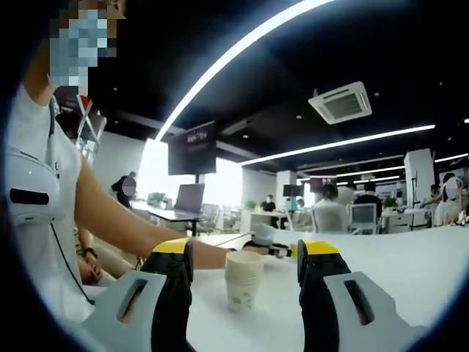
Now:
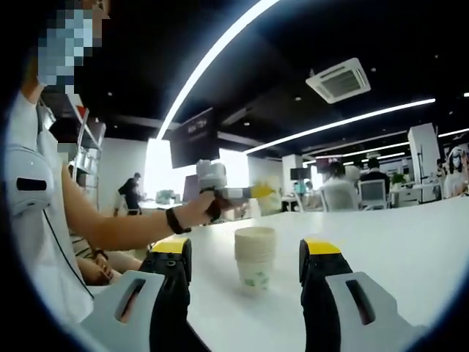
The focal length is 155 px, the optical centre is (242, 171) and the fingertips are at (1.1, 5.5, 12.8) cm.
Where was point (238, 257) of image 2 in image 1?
[227, 277]
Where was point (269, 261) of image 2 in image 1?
[255, 284]
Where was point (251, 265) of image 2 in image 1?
[239, 287]
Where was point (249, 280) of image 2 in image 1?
[236, 298]
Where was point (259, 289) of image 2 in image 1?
[244, 306]
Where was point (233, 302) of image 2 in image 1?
[221, 316]
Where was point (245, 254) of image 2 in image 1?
[233, 276]
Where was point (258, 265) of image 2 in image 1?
[245, 287]
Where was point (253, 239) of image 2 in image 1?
[242, 265]
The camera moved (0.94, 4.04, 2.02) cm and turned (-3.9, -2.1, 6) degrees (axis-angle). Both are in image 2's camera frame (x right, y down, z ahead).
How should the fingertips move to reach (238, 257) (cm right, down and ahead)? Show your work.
Match in image 1: (227, 277)
Lens distortion: too large to triangulate
Estimated depth: about 23.1 cm
Right of the camera: about -0.7 cm
Down from the camera: about 14.4 cm
From the fingertips = (right, down, depth) - fingertips = (-0.7, 14.4, 23.1) - (1.1, 5.5, 12.8) = (-1.8, 8.9, 10.3) cm
Is that point where the fingertips would close? no
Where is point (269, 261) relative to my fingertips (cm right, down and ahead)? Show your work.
Match in image 1: (255, 284)
Lens distortion: too large to triangulate
Estimated depth: about 22.3 cm
Right of the camera: about 4.4 cm
Down from the camera: about 15.0 cm
From the fingertips = (right, down, depth) - fingertips = (4.4, 15.0, 22.3) - (1.1, 5.5, 12.8) = (3.3, 9.5, 9.5) cm
Is that point where the fingertips would close? no
